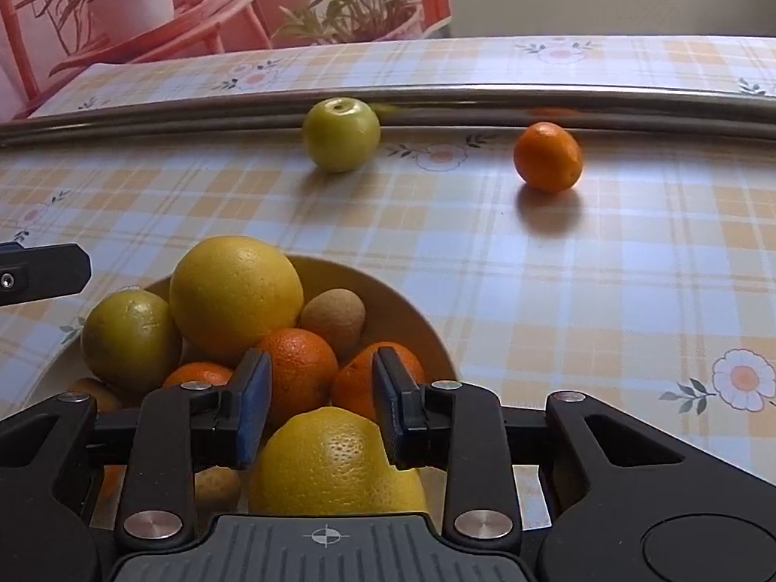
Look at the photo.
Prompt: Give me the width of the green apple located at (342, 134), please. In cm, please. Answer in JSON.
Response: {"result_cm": 4.6}

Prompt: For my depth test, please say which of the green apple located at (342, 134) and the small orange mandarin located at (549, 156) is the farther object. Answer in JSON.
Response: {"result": "green apple"}

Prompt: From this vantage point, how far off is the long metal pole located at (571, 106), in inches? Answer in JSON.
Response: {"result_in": 12.2}

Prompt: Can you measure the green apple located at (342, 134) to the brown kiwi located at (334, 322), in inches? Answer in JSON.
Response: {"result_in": 5.4}

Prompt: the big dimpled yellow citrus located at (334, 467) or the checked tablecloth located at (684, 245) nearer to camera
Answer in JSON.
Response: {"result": "big dimpled yellow citrus"}

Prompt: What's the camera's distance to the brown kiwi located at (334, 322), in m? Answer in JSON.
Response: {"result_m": 0.226}

